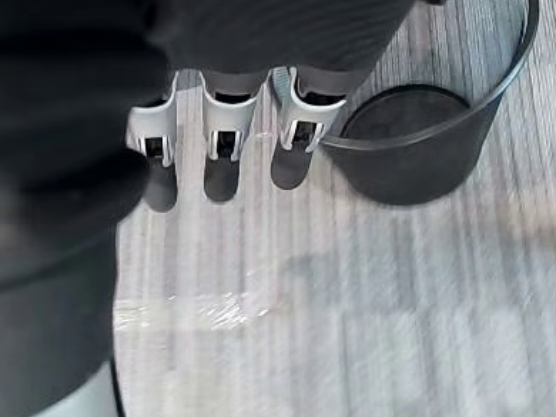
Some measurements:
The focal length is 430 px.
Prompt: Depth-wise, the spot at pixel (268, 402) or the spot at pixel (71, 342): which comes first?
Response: The nearer one is the spot at pixel (71, 342).

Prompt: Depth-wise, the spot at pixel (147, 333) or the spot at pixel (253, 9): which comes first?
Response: The nearer one is the spot at pixel (253, 9).

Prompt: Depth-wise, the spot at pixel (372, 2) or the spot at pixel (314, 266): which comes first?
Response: The nearer one is the spot at pixel (372, 2).

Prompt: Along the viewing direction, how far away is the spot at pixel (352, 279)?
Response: About 24.1 inches from the camera.

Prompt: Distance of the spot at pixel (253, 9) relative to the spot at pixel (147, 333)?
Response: 28.0 inches or so.

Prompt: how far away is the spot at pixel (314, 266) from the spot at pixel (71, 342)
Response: Estimated: 23.0 inches.

